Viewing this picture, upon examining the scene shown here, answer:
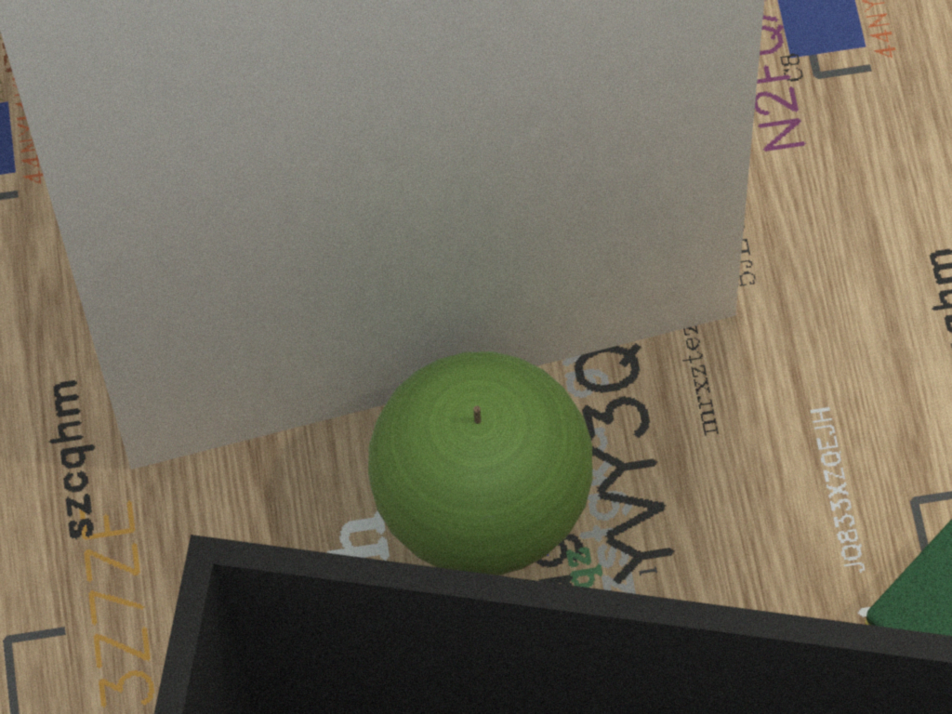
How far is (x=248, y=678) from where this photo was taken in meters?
1.130

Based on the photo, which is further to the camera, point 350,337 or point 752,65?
point 350,337

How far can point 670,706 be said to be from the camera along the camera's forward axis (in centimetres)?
109.1

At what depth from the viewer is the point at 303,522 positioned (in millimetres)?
1285

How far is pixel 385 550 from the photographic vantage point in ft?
4.196

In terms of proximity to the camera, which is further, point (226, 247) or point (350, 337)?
point (350, 337)

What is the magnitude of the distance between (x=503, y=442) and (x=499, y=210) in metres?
0.086

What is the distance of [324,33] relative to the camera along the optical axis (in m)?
1.054

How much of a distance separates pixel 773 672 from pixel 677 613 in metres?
0.042

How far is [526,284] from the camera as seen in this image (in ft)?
4.085

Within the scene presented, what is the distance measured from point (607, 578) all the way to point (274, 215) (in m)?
0.214

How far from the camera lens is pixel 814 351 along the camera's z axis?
4.296ft

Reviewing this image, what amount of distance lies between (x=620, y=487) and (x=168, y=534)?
171mm

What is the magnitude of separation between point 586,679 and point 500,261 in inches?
7.84

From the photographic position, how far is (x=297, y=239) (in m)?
1.169

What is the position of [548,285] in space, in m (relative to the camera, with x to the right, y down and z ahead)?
(0.026, -0.026, 1.251)

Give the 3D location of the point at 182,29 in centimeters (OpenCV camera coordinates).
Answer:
(-8.9, -9.9, 103.1)

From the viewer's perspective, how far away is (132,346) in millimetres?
1207

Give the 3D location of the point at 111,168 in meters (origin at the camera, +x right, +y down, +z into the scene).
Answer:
(-0.117, -0.060, 1.093)

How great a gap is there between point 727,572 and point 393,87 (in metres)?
0.271
